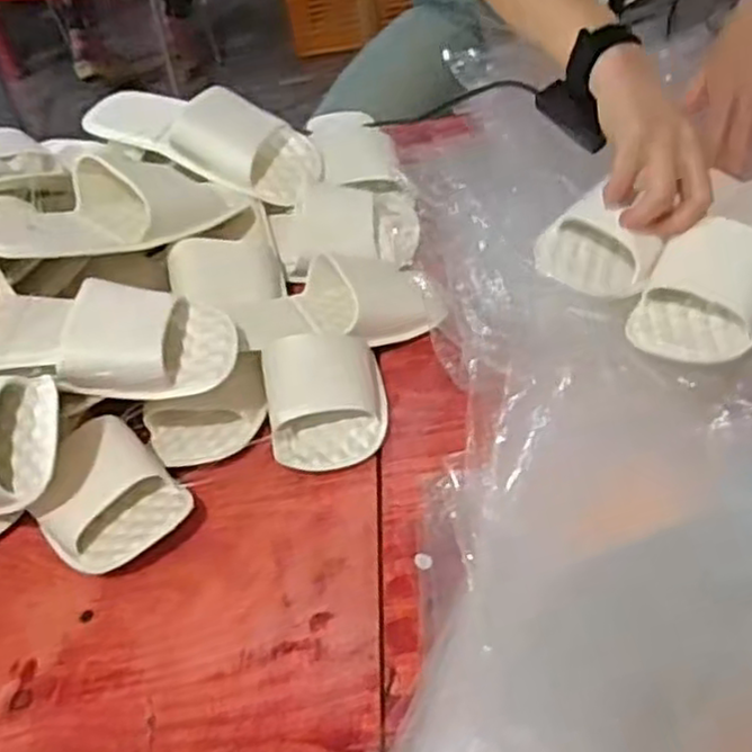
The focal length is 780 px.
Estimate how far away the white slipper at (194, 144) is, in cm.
83.0
